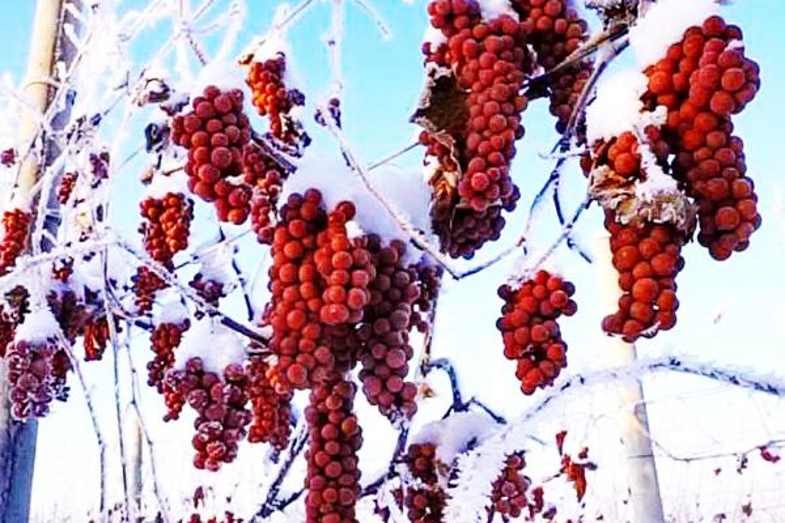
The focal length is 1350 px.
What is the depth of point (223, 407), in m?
1.41
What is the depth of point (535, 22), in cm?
109.9
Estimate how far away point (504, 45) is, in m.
1.06
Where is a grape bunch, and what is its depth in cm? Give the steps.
Pixel: (707, 128)
Edge pixels: (696, 26), (728, 256)
Size in the image = sqrt((728 - 696)^2 + (256 - 26)^2) = 232 px
True size: about 16.5 cm
Depth = focal length * true size / size in the image = 1350 * 16.5 / 232 = 96.0 cm
